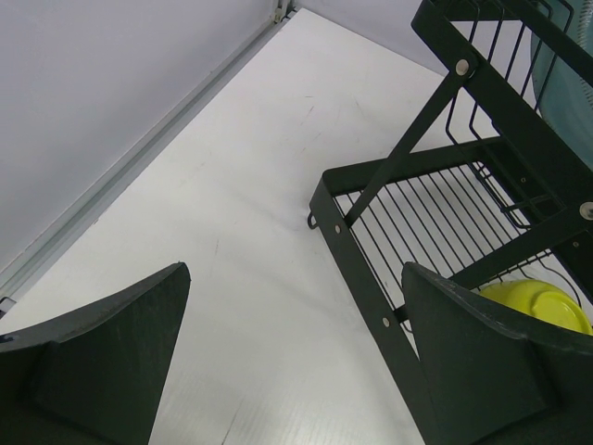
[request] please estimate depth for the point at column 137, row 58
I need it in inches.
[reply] Depth: 15.8 in.
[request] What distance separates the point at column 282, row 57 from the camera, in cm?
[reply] Somewhere near 56.4 cm.
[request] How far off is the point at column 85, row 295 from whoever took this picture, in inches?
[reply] The depth is 12.8 in.
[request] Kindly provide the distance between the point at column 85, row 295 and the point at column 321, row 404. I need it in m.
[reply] Best guess: 0.232 m.
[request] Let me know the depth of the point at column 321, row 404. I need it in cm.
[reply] 32.0 cm from the camera.
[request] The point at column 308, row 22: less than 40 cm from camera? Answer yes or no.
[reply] No.
